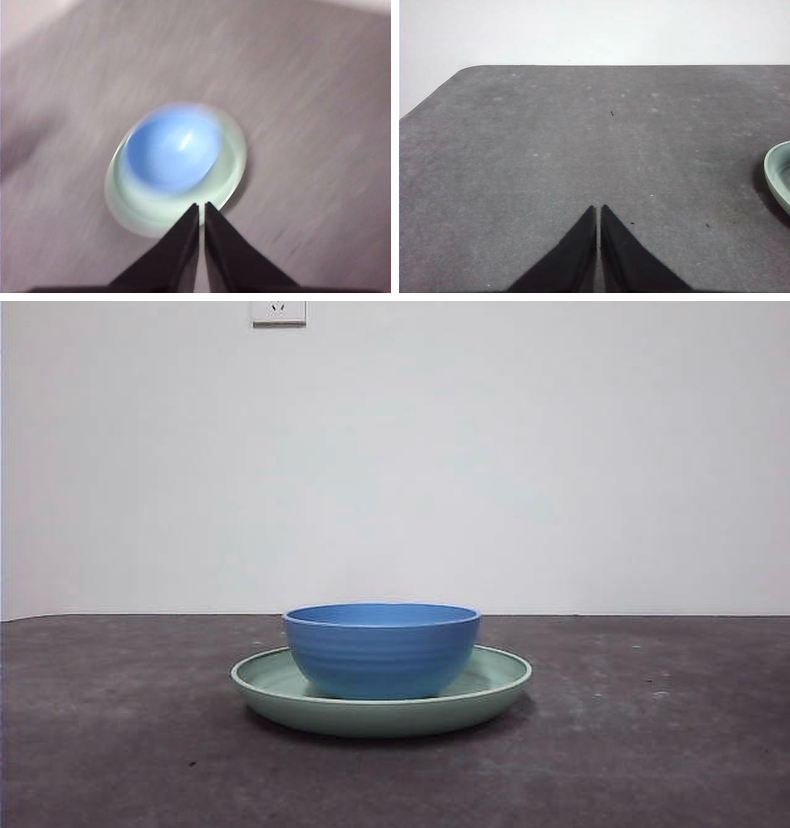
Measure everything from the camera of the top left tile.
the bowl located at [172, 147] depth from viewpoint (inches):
17.2
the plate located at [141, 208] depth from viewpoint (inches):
15.4
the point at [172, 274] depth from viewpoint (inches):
2.8
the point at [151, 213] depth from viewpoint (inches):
15.1
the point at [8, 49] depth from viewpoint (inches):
27.2
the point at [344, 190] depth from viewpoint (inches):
14.6
